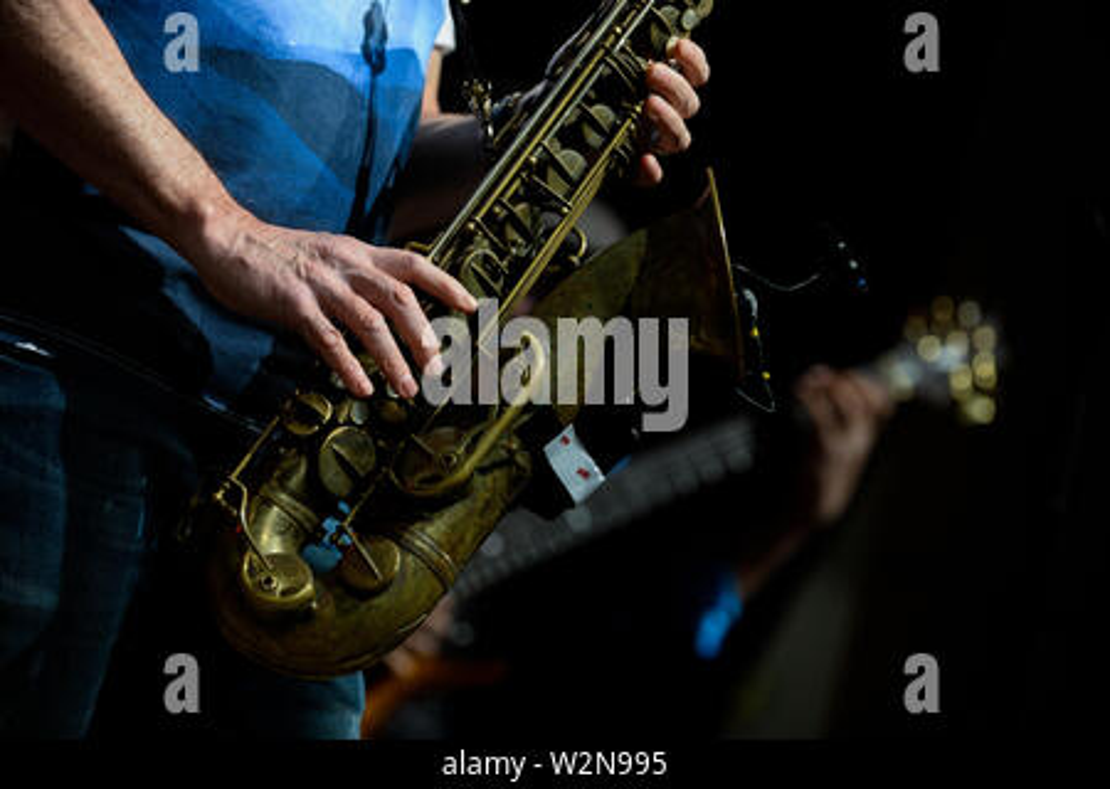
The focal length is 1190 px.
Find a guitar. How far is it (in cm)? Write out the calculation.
Position in the image: (689, 469)
Endpoints: (368, 686), (990, 321)
Apparent size = sqrt((990 - 368)^2 + (686 - 321)^2) = 721 px
Actual size ≈ 82.8 cm
Distance = focal length * actual size / apparent size = 1190 * 82.8 / 721 = 136.7 cm
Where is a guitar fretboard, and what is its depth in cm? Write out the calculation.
Position in the image: (612, 504)
Endpoints: (455, 588), (751, 432)
Apparent size = sqrt((751 - 455)^2 + (588 - 432)^2) = 335 px
Actual size ≈ 39.0 cm
Distance = focal length * actual size / apparent size = 1190 * 39.0 / 335 = 138.5 cm
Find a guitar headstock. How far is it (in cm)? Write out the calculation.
Position in the image: (948, 361)
Endpoints: (904, 334), (997, 390)
Apparent size = sqrt((997 - 904)^2 + (390 - 334)^2) = 109 px
Actual size ≈ 11.4 cm
Distance = focal length * actual size / apparent size = 1190 * 11.4 / 109 = 124.5 cm
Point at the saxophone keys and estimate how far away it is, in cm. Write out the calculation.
Position in the image: (277, 585)
Endpoints: (240, 570), (314, 597)
Apparent size = sqrt((314 - 240)^2 + (597 - 570)^2) = 79 px
Actual size ≈ 4.4 cm
Distance = focal length * actual size / apparent size = 1190 * 4.4 / 79 = 66.3 cm
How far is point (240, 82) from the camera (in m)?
0.72
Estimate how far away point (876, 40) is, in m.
1.09
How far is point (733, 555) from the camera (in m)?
1.34
